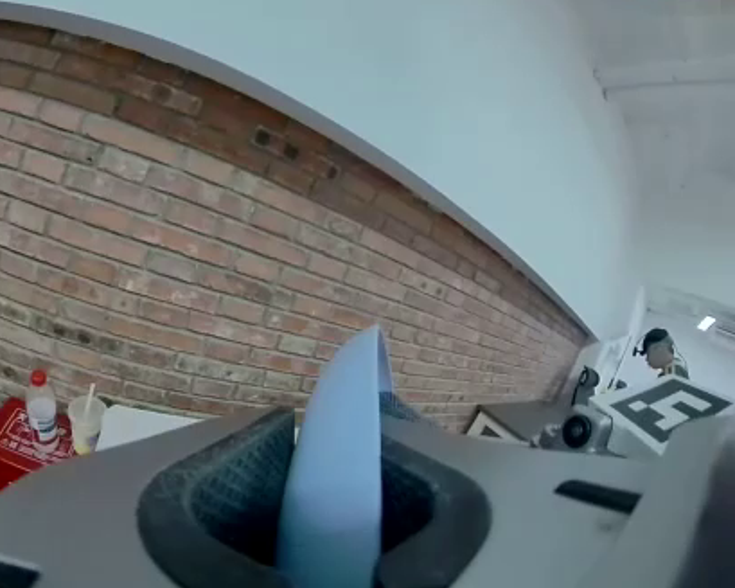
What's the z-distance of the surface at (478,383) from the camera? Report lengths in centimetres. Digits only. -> 141.7
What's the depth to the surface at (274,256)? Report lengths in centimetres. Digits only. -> 64.1
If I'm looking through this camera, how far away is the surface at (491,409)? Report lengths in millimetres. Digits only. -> 1526
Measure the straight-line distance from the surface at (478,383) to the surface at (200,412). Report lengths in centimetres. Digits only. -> 131.3
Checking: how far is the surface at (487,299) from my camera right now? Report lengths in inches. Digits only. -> 47.8
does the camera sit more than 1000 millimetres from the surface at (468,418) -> yes
